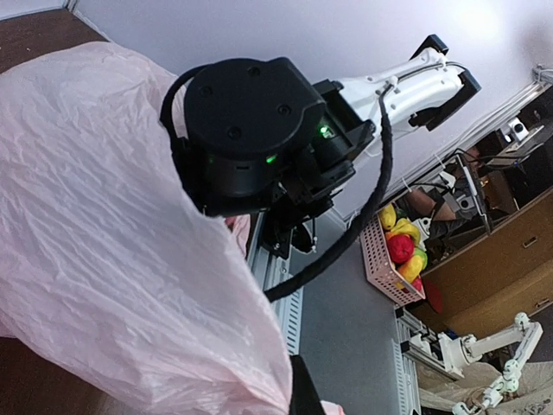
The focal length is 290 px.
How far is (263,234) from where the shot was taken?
53.2cm

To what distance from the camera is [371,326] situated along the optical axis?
630 millimetres

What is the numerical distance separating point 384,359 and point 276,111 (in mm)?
644

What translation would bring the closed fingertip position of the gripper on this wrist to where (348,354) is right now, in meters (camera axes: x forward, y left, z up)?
(0.422, -0.125, -0.216)

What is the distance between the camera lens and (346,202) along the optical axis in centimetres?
81.9

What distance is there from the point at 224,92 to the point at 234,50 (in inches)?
22.60

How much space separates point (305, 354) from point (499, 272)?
2529mm

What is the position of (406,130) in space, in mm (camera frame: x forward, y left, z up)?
(384, -177, 124)

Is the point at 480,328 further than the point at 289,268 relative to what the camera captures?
Yes

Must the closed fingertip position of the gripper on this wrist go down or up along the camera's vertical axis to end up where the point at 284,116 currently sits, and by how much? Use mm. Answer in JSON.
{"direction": "up", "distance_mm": 98}

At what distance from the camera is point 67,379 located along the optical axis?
195mm

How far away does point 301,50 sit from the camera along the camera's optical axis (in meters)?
0.582

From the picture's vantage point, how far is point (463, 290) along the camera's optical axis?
2.277m

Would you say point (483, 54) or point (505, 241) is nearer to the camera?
point (483, 54)

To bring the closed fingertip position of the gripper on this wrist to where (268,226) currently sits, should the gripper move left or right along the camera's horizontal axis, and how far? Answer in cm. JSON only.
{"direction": "left", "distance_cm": 3.1}

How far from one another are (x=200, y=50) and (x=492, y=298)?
2677 mm

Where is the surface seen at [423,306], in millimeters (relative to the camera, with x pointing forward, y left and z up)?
(2347, -1269, -820)

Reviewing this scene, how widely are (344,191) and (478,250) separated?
2.422 meters

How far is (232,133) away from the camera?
12.1 cm

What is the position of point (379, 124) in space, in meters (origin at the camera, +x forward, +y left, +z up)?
(0.223, -0.079, 0.075)

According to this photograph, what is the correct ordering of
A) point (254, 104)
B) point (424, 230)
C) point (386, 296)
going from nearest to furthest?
1. point (254, 104)
2. point (386, 296)
3. point (424, 230)

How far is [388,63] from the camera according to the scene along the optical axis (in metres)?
0.574

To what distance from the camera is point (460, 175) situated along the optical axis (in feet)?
2.297

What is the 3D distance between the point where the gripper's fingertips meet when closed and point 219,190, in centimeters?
10.2

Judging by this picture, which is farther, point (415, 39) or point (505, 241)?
point (505, 241)

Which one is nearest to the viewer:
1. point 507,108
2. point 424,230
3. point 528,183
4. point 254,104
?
point 254,104

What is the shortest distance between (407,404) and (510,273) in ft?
7.314
